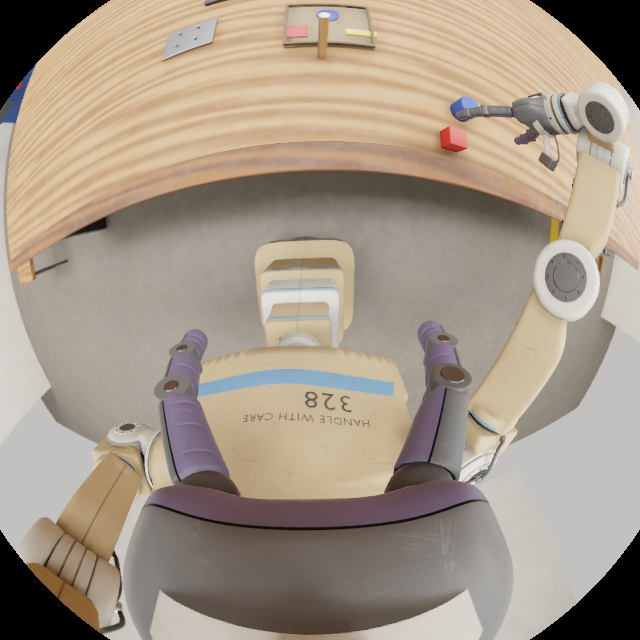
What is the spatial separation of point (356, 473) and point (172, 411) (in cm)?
24.5

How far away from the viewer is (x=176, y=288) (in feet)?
4.400

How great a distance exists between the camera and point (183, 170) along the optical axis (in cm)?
38.5

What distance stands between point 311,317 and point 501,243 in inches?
62.54

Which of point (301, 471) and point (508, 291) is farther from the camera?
point (508, 291)

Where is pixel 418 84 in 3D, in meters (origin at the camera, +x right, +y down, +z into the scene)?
(0.240, -0.575, 0.312)

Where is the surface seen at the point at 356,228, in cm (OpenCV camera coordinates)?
(20.8, -52.3, 123.6)

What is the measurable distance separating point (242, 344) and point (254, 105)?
1407mm

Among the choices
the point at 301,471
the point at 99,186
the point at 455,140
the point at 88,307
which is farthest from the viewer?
the point at 88,307

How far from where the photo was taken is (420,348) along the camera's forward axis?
1587 millimetres

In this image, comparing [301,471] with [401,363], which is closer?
[301,471]

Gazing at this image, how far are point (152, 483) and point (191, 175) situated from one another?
23.48 inches

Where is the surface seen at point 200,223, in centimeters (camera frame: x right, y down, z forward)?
(-72.1, -58.3, 118.0)

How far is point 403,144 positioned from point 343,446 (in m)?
0.594

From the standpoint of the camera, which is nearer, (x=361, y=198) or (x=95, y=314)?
(x=361, y=198)

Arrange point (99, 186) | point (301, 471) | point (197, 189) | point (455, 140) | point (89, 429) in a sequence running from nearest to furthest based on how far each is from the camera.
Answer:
point (301, 471) < point (455, 140) < point (99, 186) < point (197, 189) < point (89, 429)

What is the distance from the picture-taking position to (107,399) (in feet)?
5.994

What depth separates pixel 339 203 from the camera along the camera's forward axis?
1175 millimetres

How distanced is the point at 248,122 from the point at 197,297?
4.065ft

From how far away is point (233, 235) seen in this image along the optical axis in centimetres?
122.7

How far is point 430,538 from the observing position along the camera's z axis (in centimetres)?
2.3

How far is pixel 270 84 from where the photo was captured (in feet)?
1.046

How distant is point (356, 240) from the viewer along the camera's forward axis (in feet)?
4.152
